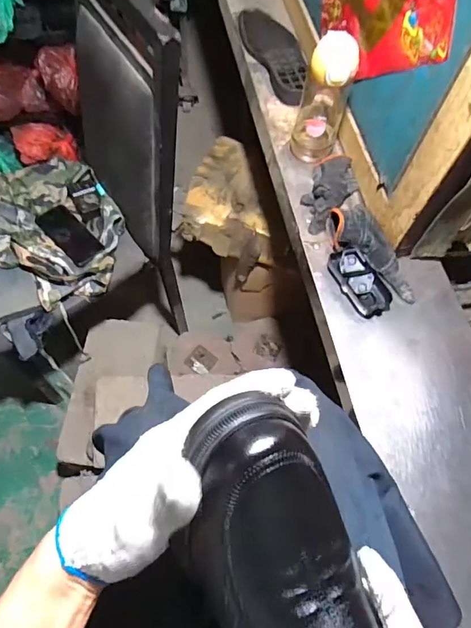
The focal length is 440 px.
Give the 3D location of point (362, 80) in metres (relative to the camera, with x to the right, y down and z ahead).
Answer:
(0.195, -0.362, 0.712)

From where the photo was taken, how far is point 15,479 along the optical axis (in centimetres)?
115.8

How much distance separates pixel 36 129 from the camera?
4.337 ft

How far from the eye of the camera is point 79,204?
3.249 ft

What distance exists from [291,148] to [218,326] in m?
0.685

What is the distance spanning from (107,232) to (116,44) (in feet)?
1.175

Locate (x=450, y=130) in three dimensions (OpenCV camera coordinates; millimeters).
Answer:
(247, -211, 536)

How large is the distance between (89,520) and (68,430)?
87.8 cm

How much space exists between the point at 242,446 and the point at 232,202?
922mm

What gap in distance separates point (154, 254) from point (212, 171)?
0.318 m

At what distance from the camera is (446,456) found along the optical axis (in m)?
0.584

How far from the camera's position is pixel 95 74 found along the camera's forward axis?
0.851 m

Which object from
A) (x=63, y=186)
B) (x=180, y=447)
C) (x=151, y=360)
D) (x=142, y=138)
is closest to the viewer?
(x=180, y=447)

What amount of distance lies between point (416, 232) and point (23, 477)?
45.23 inches

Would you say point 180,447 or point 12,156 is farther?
point 12,156

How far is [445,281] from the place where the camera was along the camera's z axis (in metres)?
0.713

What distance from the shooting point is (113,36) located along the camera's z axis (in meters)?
0.760

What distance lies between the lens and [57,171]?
102.6cm

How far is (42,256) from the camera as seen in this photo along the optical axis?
0.901 metres

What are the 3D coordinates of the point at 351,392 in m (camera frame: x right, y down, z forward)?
(0.161, 0.110, 0.619)

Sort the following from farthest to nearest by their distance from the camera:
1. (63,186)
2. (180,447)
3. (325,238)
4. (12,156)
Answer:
(12,156) > (63,186) > (325,238) > (180,447)

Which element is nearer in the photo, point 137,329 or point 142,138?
point 142,138

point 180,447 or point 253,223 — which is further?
point 253,223
